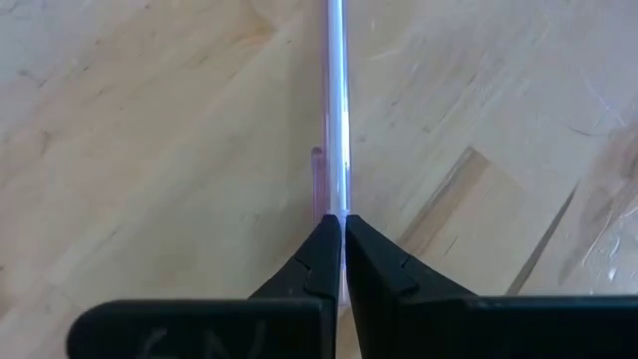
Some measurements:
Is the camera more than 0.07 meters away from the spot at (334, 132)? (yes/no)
Yes.
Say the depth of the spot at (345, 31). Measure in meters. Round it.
0.12 meters.
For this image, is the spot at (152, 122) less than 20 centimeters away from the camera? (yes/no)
Yes.
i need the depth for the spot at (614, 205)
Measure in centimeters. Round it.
11 centimeters.
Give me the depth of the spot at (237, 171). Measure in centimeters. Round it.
11 centimeters.
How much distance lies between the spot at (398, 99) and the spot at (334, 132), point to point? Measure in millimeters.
26 millimeters.
